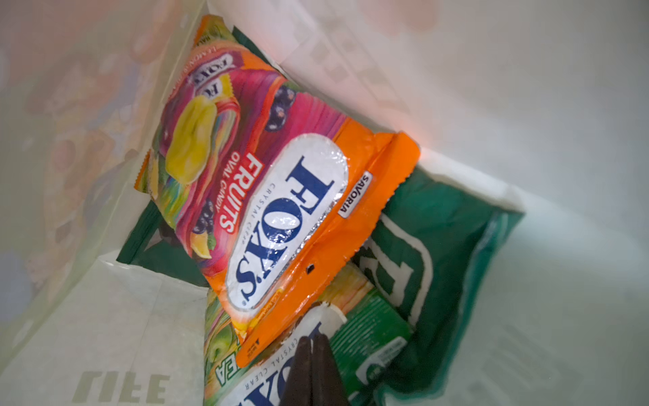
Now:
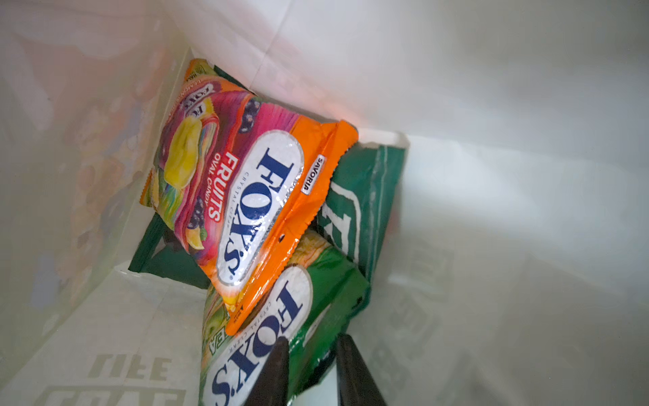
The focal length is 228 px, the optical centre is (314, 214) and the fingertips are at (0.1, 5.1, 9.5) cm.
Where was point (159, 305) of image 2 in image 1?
[153, 307]
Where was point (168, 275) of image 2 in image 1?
[162, 270]
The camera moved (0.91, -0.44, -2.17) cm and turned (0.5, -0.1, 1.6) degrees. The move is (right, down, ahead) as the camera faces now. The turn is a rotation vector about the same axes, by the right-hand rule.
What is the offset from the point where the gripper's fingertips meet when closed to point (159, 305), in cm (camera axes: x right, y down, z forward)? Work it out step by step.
Match in image 1: (153, 307)
Lens distortion: small
Corrected for the turn = (153, 307) rotated by (-0.5, 0.1, -1.6) degrees = (156, 314)
Parallax in y = 314 - 305 = 9 px, too small to triangulate
Depth by eye: about 20.6 cm
Right of the camera: about -14.0 cm
Down from the camera: about 7.6 cm
Offset = (right, down, depth) - fingertips = (-14.0, 7.6, 20.6) - (0.1, 5.1, 9.5) = (-14.1, 2.5, 11.1) cm
If I closed now, would that point be between the fingertips? no
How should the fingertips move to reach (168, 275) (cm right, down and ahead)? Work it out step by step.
Match in image 1: (162, 270)
Lens distortion: small
Corrected for the turn = (162, 270) rotated by (-0.5, 0.1, -1.6) degrees = (164, 276)
Parallax in x = 164 - 168 = -4 px, too small to triangulate
Depth by eye: about 22.4 cm
Right of the camera: about -14.4 cm
Down from the camera: about 5.6 cm
Offset = (right, down, depth) - fingertips = (-14.4, 5.6, 22.4) - (0.1, 5.1, 9.5) = (-14.5, 0.5, 12.9) cm
If I closed now, would that point be between the fingertips? no
